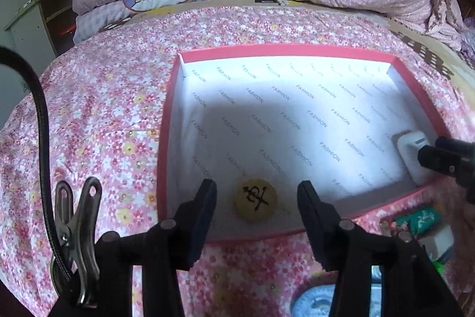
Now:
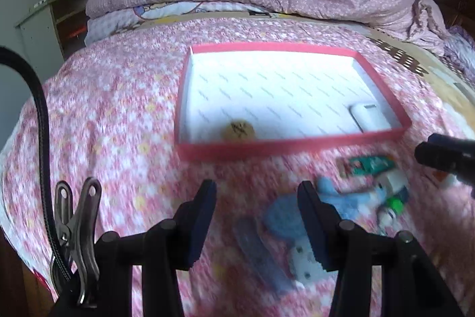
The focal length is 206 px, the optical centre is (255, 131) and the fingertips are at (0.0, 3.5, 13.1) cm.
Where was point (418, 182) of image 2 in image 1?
[456, 229]
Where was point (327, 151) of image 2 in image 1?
[371, 211]
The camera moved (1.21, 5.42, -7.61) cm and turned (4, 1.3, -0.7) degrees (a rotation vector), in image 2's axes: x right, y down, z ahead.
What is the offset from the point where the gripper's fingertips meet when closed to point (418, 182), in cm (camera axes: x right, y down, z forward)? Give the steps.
Same point in image 1: (456, 229)
Lens distortion: too large to triangulate
Depth ≈ 19.7 cm
Right of the camera ≈ 20.9 cm
Down from the camera ≈ 6.5 cm
Offset = (right, down, depth) − fingertips = (20.9, 6.5, 19.7) − (0.0, 3.5, 13.1) = (20.9, 3.0, 6.6) cm
Between the fingers? no
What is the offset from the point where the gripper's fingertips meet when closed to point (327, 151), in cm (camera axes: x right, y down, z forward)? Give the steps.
Same point in image 1: (371, 211)
Lens distortion: too large to triangulate
Depth ≈ 21.5 cm
Right of the camera ≈ 7.9 cm
Down from the camera ≈ 2.2 cm
Offset = (right, down, depth) − fingertips = (7.9, 2.2, 21.5) − (0.0, 3.5, 13.1) = (7.9, -1.3, 8.4) cm
Between the fingers? no
